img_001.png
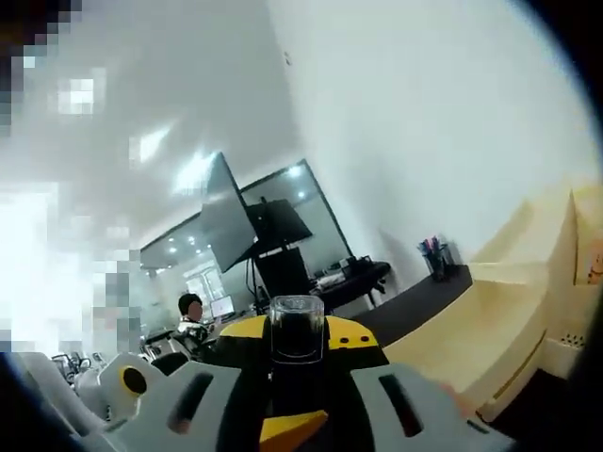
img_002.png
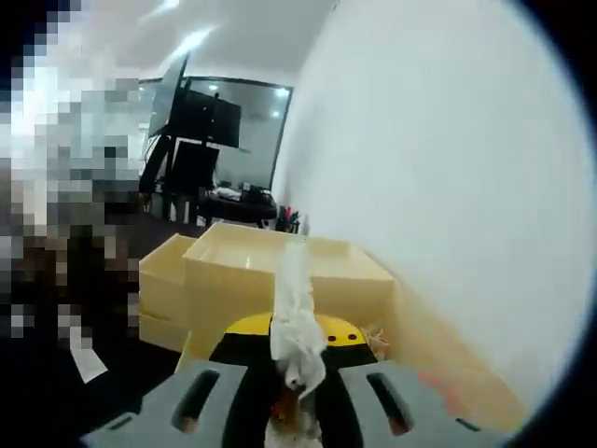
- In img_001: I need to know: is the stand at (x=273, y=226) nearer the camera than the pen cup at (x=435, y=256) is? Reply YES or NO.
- NO.
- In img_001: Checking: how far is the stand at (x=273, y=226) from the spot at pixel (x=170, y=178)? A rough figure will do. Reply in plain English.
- Somewhere around 1.6 m.
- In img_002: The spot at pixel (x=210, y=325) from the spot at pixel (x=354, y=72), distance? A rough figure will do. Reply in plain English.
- 0.6 m
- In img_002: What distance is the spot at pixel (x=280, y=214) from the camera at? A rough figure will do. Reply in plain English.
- The depth is 0.7 m.
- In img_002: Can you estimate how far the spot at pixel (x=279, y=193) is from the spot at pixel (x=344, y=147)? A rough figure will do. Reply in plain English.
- Close to 1.2 m.
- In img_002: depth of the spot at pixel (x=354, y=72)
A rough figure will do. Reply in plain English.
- Looks like 0.4 m.
